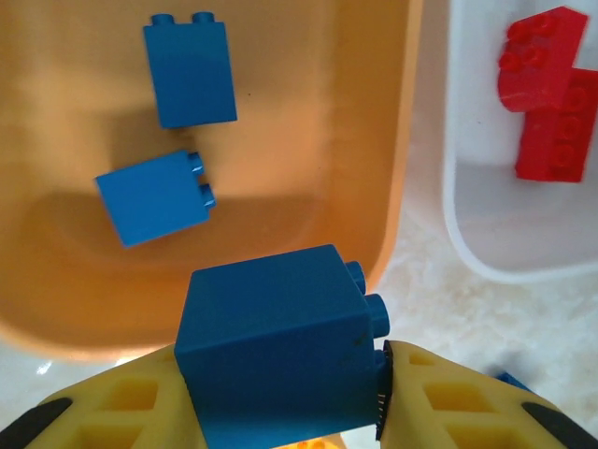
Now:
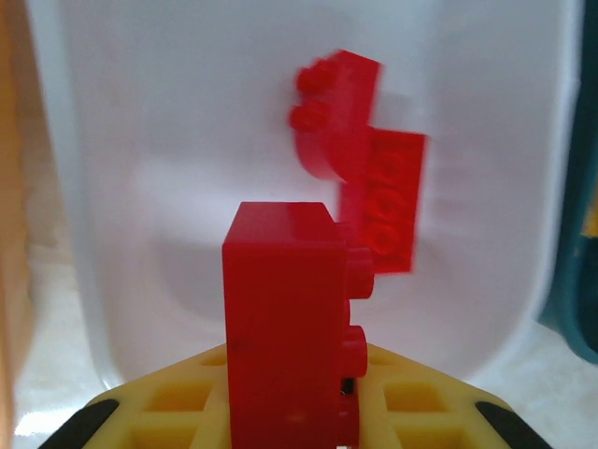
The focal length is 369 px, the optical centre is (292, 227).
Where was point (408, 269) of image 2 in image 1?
[579, 180]
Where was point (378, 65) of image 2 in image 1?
[587, 17]
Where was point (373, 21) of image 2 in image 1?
out of view
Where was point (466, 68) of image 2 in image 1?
out of view
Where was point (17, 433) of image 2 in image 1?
hidden
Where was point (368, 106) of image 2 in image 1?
[575, 50]
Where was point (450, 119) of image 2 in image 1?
out of view
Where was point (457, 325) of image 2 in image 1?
out of view
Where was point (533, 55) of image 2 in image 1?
out of view
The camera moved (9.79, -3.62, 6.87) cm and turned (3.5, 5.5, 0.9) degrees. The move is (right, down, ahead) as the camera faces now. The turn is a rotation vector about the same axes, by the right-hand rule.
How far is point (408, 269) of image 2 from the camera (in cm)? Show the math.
Same point in image 1: (579, 180)
Lens distortion: small
With the camera's turn undone = (579, 180) rotated by (-3.5, -5.5, -0.9) degrees = (524, 201)
Shift in x = 524 - 408 = 116 px
Pixels from centre = 524 - 292 = 232 px
Depth = (focal length * move right - pixels from centre * move ahead) / shift = (369 * 9.79 - 232 * 6.87) / 116 = (3612.51 - 1593.84) / 116 = 2018.67 / 116 = 17.4 cm
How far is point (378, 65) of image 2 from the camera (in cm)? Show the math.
Same point in image 1: (587, 17)
Lens distortion: small
With the camera's turn undone = (587, 17) rotated by (-3.5, -5.5, -0.9) degrees = (522, 54)
Shift in x = 522 - 378 = 144 px
Pixels from centre = 522 - 292 = 230 px
Depth = (focal length * move right - pixels from centre * move ahead) / shift = (369 * 9.79 - 230 * 6.87) / 144 = (3612.51 - 1580.1) / 144 = 2032.41 / 144 = 14.1 cm
